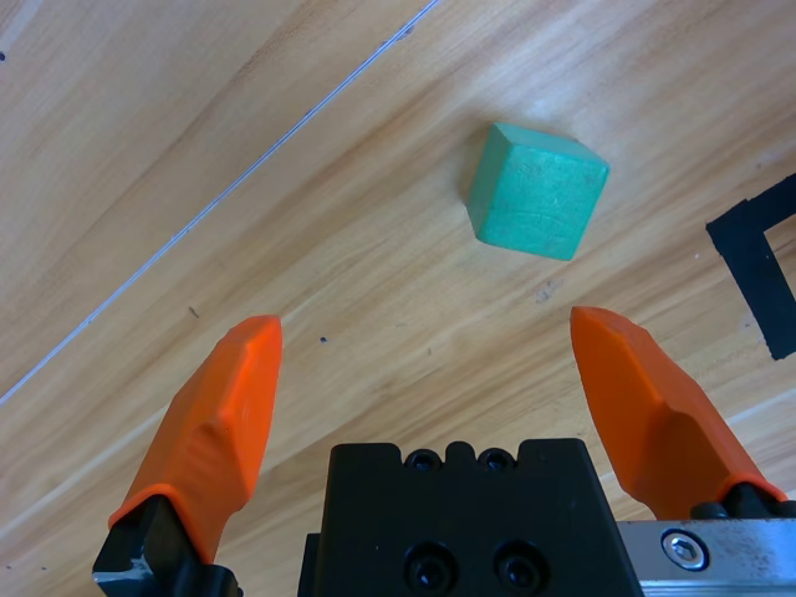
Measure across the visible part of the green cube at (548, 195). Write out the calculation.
Actual size: about 5.0 cm
Endpoints: (475, 178), (594, 207)
Size in pixels = sqrt((594 - 475)^2 + (207 - 178)^2) = 122 px
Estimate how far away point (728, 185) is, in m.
0.222
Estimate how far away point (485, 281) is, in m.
0.249
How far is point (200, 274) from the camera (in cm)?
25.0
